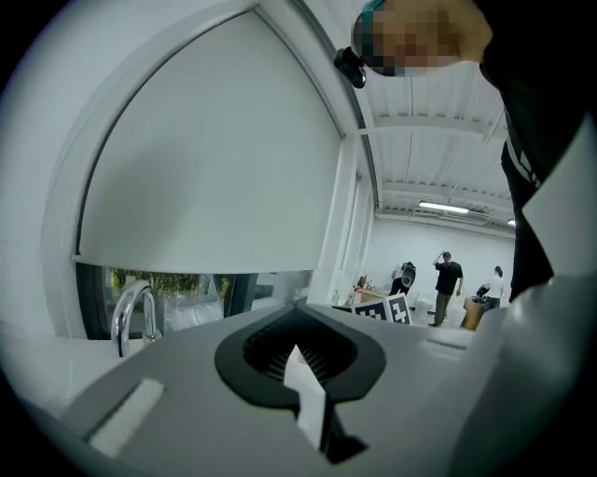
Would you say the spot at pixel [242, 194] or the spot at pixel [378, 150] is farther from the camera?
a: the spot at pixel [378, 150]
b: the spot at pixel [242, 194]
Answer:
a
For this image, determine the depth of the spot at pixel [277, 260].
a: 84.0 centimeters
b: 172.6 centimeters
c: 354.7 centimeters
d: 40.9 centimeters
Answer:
a
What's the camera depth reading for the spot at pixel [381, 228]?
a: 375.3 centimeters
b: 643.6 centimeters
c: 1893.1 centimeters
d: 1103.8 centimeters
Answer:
a
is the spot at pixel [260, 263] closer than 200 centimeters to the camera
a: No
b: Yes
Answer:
b
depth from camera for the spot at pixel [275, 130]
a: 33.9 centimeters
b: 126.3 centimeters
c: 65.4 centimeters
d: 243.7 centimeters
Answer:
c
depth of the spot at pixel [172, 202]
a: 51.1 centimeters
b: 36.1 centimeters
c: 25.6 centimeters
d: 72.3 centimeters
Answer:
b
